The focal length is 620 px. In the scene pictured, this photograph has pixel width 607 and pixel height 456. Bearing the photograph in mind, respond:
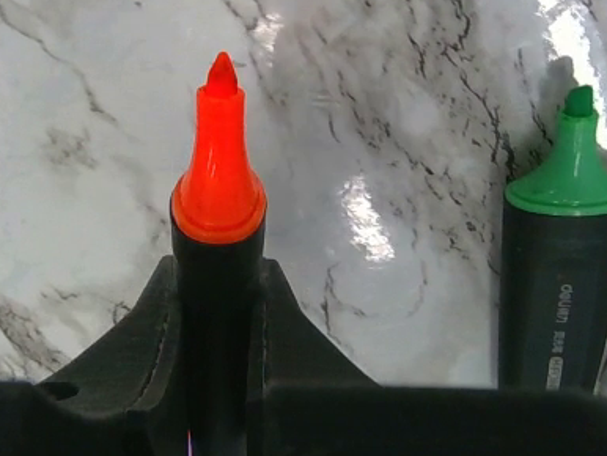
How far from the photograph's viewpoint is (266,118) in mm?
155

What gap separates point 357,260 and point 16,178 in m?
0.104

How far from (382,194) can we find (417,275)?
27 millimetres

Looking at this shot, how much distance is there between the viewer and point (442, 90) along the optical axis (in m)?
0.144

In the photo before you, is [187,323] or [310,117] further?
[310,117]

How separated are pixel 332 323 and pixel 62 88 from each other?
10.3 centimetres

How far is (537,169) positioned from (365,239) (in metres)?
0.048

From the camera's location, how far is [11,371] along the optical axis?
0.751ft

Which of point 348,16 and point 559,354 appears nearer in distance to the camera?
point 348,16

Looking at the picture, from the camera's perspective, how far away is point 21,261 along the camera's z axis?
0.645ft

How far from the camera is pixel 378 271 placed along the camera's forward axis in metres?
0.176

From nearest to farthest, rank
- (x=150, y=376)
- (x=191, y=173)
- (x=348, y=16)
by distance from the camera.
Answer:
1. (x=150, y=376)
2. (x=191, y=173)
3. (x=348, y=16)

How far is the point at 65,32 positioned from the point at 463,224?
0.113 meters

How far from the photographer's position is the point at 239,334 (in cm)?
11.2

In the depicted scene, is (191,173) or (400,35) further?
(400,35)

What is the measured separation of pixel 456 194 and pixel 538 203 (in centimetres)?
2.3

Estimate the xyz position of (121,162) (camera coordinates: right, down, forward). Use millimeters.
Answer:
(-51, -18, 169)

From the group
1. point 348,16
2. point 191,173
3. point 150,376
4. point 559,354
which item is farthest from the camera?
point 559,354

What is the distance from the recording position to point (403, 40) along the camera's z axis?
0.456ft

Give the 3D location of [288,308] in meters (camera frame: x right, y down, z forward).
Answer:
(-0.003, 0.014, 0.111)

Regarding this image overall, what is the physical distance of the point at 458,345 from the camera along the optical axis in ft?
0.608

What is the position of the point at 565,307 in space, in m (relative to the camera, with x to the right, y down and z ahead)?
(0.063, 0.019, 0.155)

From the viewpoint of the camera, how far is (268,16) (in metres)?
0.141
